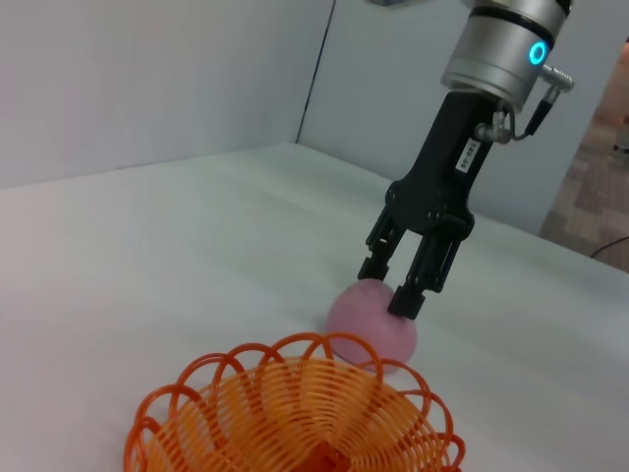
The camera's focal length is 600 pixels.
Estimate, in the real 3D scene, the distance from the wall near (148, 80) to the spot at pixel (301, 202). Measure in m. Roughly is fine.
Best guess: 0.20 metres.

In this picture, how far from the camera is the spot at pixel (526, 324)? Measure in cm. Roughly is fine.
Its depth is about 53 centimetres.

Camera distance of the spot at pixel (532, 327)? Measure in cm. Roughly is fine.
Estimated at 53 centimetres.

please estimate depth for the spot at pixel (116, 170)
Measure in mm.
The depth is 607 millimetres.

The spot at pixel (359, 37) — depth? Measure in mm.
That's 860 millimetres.

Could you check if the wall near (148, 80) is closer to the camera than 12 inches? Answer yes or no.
no

